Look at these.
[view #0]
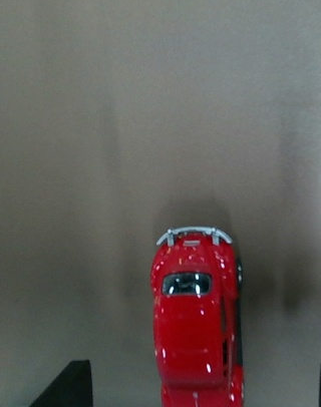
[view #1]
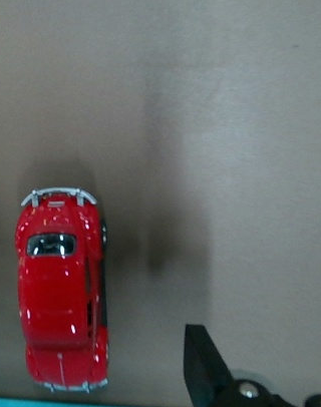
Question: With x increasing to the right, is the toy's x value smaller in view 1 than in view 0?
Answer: yes

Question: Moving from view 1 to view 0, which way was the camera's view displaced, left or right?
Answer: left

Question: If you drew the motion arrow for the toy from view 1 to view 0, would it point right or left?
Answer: right

